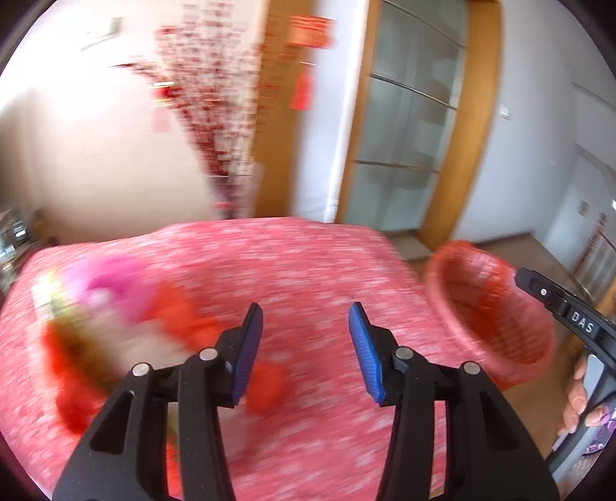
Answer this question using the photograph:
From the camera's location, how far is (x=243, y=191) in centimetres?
53.6

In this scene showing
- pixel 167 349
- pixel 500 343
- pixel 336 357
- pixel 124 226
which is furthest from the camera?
pixel 124 226

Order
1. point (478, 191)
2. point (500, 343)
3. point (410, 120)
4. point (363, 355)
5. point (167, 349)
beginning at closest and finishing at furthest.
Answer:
point (363, 355) < point (167, 349) < point (500, 343) < point (410, 120) < point (478, 191)

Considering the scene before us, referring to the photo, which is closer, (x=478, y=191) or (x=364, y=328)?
(x=364, y=328)

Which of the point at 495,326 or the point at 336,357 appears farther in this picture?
the point at 495,326

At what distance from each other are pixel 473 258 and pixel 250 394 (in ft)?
1.473

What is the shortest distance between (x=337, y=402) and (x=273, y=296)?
13.7 centimetres

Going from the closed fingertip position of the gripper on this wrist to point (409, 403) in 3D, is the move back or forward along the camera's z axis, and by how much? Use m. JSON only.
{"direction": "back", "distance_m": 0.079}

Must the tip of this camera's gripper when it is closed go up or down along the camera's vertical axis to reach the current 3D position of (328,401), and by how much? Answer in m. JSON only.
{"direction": "down", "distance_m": 0.095}

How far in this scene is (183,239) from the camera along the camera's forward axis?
30.8cm

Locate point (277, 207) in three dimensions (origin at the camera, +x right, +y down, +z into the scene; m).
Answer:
(-0.113, -0.172, 0.915)

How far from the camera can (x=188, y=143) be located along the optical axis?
2.180 feet

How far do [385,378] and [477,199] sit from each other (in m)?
1.859

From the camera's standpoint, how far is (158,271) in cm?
26.4

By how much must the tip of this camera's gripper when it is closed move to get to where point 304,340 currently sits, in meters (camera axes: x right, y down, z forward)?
(-0.001, 0.054, 0.094)

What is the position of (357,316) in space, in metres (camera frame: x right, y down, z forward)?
(0.023, 0.029, 0.101)

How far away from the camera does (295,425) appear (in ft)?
0.507

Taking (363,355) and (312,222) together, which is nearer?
(363,355)

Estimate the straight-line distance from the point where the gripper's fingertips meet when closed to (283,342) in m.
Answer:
0.107

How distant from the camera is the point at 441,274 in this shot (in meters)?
0.315

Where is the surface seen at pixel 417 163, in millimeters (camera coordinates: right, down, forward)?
(755, -596, 1396)

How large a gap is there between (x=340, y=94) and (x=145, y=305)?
2.845 feet

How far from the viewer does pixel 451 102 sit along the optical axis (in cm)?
114.8

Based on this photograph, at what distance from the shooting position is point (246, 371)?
0.076m

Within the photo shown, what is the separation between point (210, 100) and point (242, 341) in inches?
18.21

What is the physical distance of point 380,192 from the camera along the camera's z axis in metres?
1.455

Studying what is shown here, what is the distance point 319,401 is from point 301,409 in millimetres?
17
